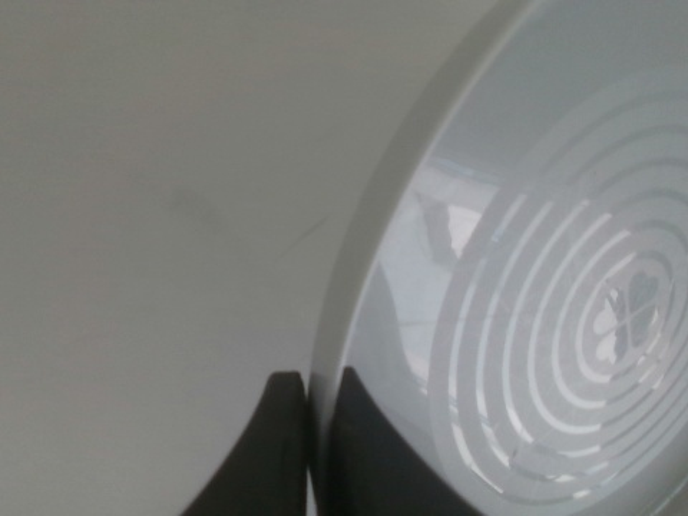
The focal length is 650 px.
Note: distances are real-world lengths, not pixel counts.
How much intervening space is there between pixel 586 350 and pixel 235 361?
0.341 feet

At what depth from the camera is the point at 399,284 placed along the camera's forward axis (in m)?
0.146

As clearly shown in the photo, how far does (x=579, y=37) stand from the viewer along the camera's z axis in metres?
0.154

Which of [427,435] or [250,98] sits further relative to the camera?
[250,98]

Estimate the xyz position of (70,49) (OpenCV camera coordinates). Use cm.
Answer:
(-7.5, -5.7, 17.4)

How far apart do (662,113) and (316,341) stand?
118 mm

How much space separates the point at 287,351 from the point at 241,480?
13.1cm

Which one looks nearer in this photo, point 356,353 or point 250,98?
point 356,353

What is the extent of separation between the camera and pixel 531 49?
15.1 centimetres

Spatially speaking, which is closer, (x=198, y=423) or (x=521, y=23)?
(x=521, y=23)

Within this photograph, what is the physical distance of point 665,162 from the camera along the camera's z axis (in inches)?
6.69

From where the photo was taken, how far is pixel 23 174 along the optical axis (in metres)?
0.177

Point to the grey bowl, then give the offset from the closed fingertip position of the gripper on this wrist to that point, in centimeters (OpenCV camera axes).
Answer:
(556, 258), offset (5.7, -3.1, 4.5)

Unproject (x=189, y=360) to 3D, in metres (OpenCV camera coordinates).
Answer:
(-0.049, 0.033, 0.203)

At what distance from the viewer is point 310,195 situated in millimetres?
203

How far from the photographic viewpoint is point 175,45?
182mm

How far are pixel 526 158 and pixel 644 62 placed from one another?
37mm

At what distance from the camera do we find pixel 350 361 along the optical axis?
13.8 cm
